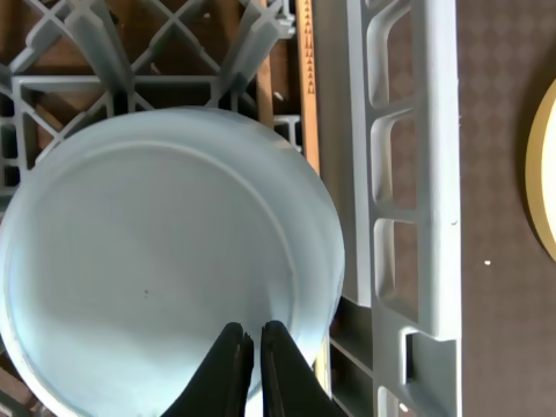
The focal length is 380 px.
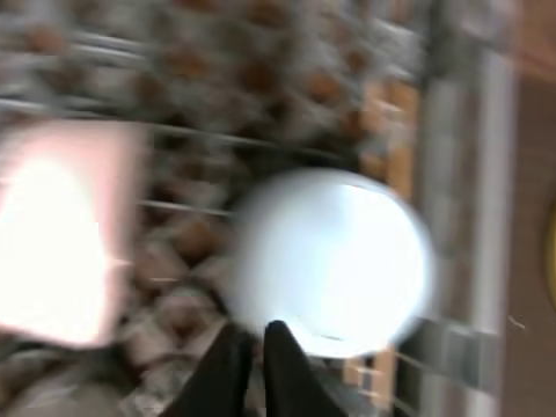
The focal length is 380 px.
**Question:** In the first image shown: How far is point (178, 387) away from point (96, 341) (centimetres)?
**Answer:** 2.7

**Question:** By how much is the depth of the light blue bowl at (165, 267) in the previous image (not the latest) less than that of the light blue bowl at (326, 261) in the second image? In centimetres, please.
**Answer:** 8.6

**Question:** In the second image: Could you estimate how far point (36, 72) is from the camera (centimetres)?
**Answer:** 25.0

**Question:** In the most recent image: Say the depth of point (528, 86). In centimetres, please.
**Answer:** 34.4

